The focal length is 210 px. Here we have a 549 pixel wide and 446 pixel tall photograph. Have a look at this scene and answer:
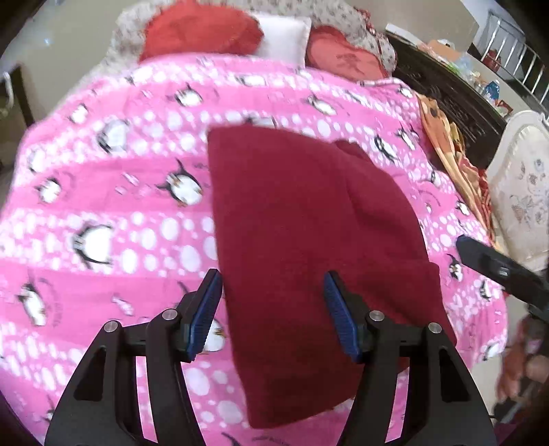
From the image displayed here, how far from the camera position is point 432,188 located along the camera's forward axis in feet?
1.042

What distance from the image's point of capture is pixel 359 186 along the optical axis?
16.9 centimetres

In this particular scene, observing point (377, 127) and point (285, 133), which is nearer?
point (285, 133)

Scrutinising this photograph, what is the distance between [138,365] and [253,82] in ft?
1.249

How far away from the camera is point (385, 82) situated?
1.442ft

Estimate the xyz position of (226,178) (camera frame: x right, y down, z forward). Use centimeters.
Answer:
(-3.5, -3.5, 15.6)

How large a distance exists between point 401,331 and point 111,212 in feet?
0.823

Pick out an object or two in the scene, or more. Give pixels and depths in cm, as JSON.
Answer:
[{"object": "pink blanket", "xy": [120, 206], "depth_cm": 18.1}, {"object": "red cloth", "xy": [308, 240], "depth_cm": 13.5}]

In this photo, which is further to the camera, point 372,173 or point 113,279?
point 372,173

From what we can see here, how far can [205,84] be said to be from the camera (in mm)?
250

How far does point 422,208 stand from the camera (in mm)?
260

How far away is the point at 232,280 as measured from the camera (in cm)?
12.4

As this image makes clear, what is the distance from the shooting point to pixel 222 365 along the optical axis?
0.452 feet

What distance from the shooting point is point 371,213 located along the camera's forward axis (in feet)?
0.515

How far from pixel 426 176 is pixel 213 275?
41.1cm

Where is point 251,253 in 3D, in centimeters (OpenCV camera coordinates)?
(-1.3, 1.8, 12.8)

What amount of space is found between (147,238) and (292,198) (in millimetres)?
139

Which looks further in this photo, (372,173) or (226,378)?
(372,173)
